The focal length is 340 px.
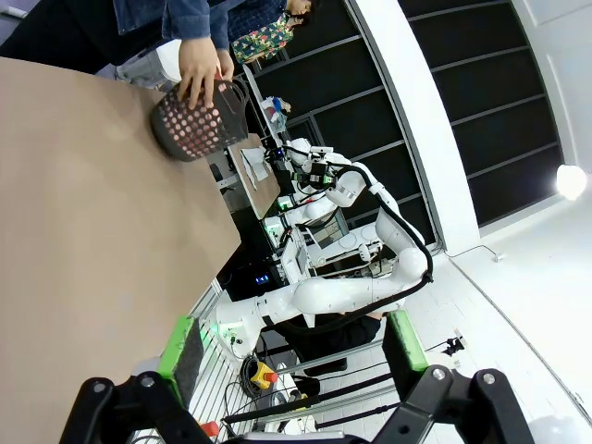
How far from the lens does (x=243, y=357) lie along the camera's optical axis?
3.622 feet

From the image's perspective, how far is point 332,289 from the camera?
1.005 meters

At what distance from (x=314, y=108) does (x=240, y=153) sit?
8.415 feet

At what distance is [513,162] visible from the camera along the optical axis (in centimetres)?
390.0

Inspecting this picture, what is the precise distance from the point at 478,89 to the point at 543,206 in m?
1.855

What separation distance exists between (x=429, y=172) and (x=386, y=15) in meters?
2.148

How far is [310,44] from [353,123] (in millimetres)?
1241

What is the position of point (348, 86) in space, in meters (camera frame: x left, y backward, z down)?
(-0.712, -4.197, -1.888)

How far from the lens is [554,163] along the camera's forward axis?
12.448 ft

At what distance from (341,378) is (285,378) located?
6.805ft

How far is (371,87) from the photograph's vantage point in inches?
163.32

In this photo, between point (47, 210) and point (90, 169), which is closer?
point (47, 210)

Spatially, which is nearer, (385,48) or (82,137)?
(82,137)

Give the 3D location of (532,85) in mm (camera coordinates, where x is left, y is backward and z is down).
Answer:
(-3328, -3573, -1990)

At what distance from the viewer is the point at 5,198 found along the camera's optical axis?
328 millimetres

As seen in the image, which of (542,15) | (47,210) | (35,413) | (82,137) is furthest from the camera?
(542,15)

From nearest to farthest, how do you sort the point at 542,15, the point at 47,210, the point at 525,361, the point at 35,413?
the point at 35,413, the point at 47,210, the point at 525,361, the point at 542,15

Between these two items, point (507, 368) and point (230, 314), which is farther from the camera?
point (507, 368)

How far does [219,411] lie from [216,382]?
92 mm

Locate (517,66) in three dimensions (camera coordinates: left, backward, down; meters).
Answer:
(-3.079, -3.540, -2.233)

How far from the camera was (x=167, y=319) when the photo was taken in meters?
0.623

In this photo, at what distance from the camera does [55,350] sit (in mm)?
339

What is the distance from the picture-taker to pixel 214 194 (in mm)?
1140
